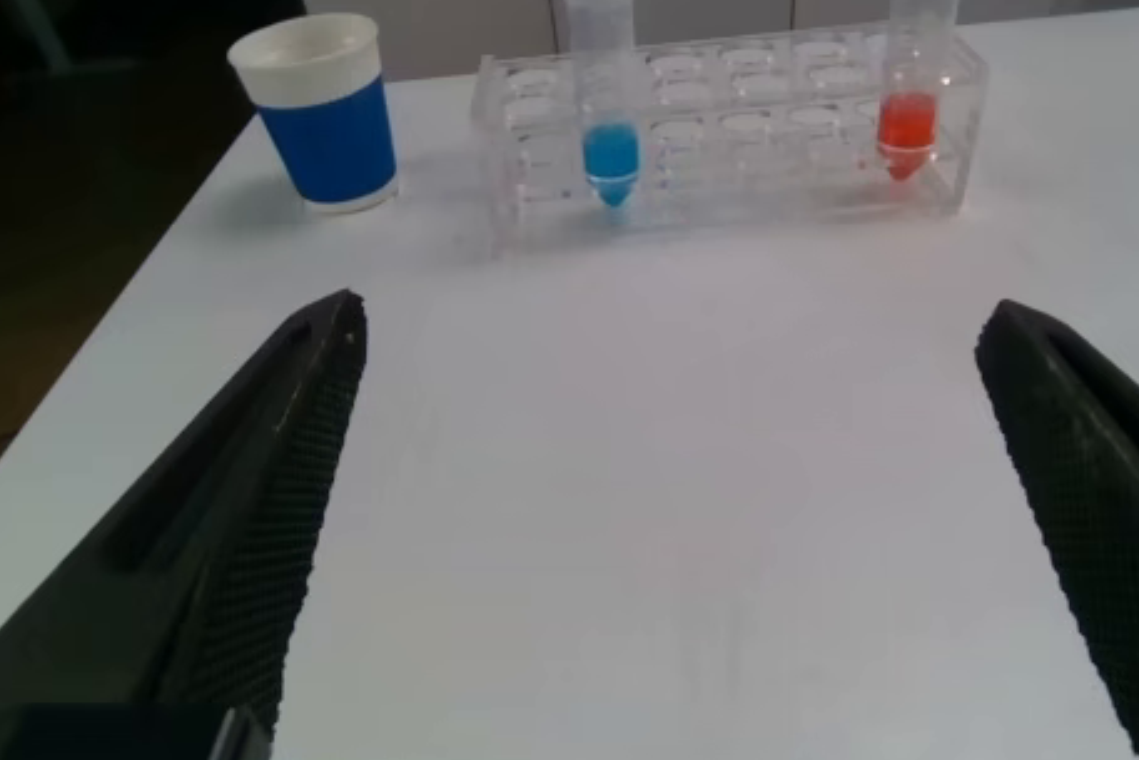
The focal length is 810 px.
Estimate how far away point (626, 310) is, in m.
0.369
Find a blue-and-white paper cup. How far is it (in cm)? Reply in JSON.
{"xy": [307, 66], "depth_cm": 39.9}
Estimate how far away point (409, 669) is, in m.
0.245
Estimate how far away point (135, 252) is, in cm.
197.0
